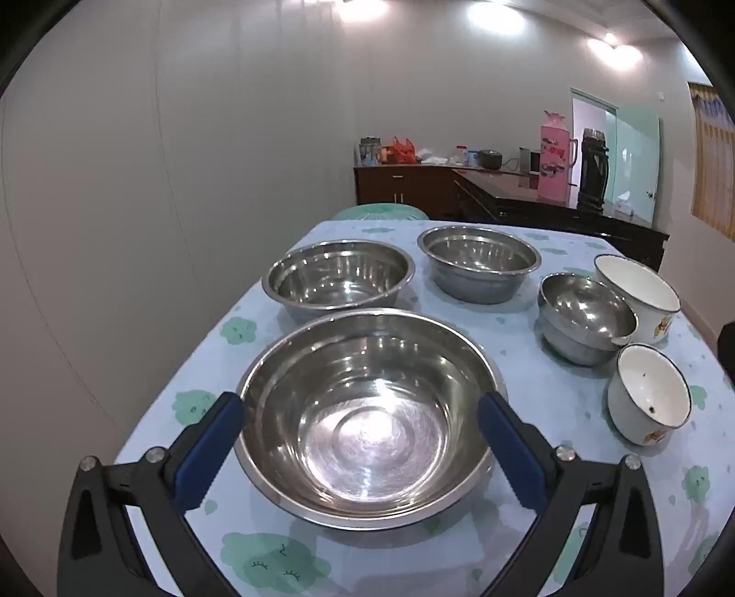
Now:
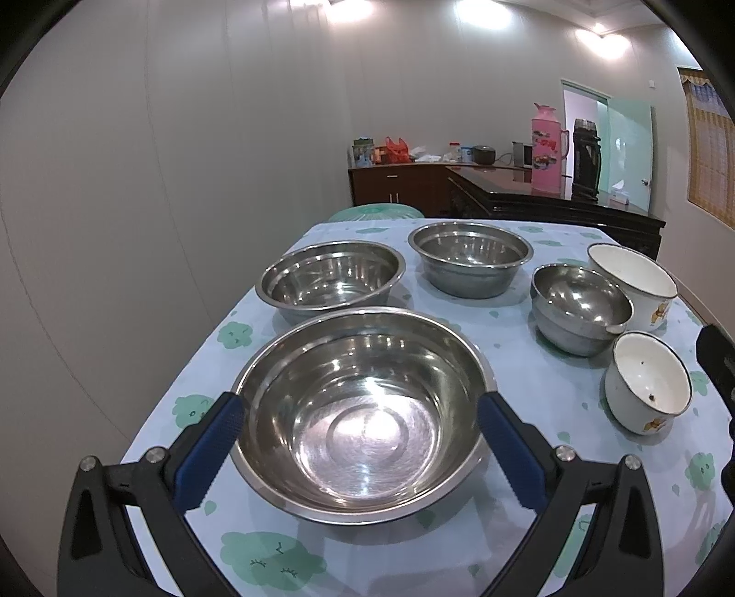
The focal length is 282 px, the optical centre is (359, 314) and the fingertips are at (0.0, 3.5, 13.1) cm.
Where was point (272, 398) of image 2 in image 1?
[278, 397]
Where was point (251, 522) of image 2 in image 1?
[253, 523]
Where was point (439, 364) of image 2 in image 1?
[450, 370]
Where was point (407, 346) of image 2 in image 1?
[419, 350]
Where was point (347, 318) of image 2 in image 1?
[358, 318]
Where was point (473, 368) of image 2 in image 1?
[483, 374]
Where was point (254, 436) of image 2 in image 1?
[260, 435]
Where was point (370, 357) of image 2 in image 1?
[382, 359]
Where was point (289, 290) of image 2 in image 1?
[295, 286]
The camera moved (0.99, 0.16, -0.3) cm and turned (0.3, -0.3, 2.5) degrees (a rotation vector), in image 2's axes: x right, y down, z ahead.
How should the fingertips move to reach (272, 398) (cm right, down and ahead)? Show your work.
Match in image 1: (278, 397)
Lens distortion: too large to triangulate
Depth by eye ≈ 20.5 cm
Right of the camera ≈ -6.7 cm
Down from the camera ≈ 6.5 cm
Offset = (right, down, depth) - fingertips = (-6.7, 6.5, 20.5) - (0.0, 3.5, 13.1) = (-6.7, 3.0, 7.4) cm
Between the fingers? no
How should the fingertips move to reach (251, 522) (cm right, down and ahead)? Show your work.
Match in image 1: (253, 523)
Lens distortion: too large to triangulate
Depth by eye ≈ 14.4 cm
Right of the camera ≈ -7.4 cm
Down from the camera ≈ 14.3 cm
Offset = (right, down, depth) - fingertips = (-7.4, 14.3, 14.4) - (0.0, 3.5, 13.1) = (-7.4, 10.8, 1.3) cm
Between the fingers? no
